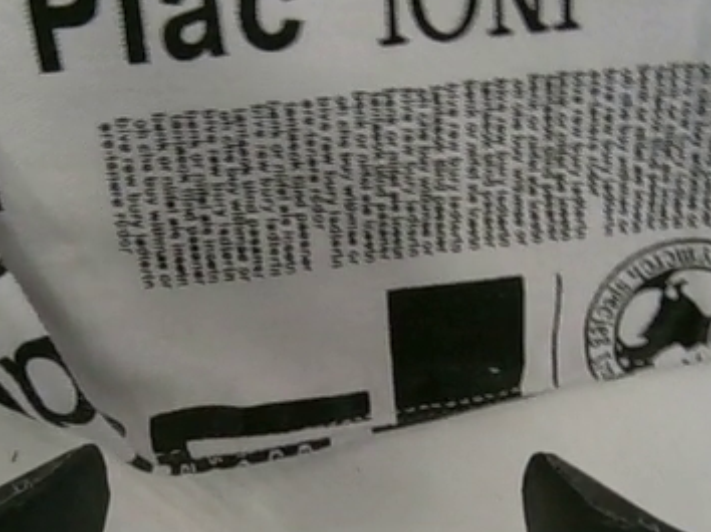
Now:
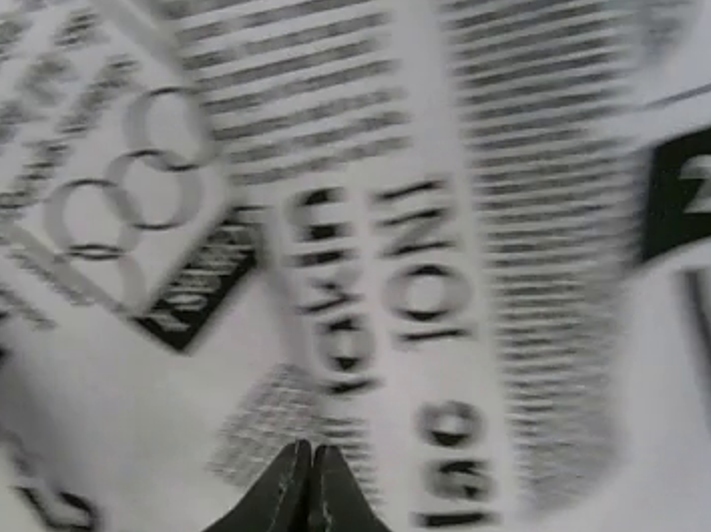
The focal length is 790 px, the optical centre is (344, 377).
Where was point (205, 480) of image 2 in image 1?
out of view
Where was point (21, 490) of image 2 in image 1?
out of view
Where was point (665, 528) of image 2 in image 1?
out of view
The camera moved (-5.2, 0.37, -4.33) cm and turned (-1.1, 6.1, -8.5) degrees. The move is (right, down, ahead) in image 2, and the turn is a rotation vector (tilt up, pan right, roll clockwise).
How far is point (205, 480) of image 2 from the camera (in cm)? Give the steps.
Same point in image 1: out of view, so can't triangulate
Depth by eye ≈ 23.2 cm
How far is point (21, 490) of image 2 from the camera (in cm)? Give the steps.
Same point in image 1: out of view, so can't triangulate
Depth by eye ≈ 22.2 cm
